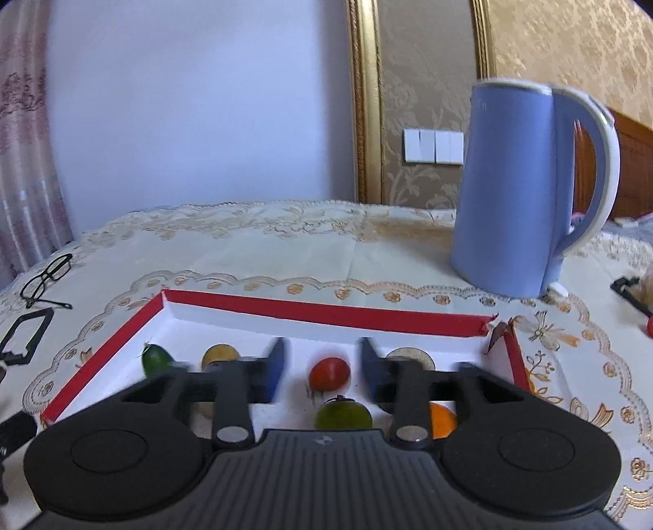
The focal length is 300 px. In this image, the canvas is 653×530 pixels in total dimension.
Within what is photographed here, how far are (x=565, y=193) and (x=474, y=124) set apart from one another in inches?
4.90

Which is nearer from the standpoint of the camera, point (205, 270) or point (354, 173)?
point (205, 270)

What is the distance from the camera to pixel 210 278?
368 mm

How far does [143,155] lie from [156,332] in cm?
87.8

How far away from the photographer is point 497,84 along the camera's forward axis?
22.5 cm

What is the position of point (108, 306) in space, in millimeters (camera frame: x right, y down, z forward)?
(-273, 45, 319)

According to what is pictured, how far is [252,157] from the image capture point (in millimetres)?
870

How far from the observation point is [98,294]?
0.349 metres

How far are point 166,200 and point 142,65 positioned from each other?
0.505 metres

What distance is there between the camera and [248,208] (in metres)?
0.618

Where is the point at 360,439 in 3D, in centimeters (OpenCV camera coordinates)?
(0.8, 3.4, 5.5)

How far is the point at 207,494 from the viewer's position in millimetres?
38

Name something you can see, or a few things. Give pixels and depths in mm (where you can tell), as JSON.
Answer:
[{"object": "small red fruit", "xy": [329, 373]}, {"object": "box", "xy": [326, 311], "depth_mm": 247}, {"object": "blue kettle", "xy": [510, 191], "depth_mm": 254}]

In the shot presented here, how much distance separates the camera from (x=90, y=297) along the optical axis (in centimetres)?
34.2

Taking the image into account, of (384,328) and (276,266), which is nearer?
(384,328)

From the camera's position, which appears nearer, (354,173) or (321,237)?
(321,237)

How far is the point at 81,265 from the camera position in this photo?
0.439 m

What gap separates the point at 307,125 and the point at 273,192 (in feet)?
0.768
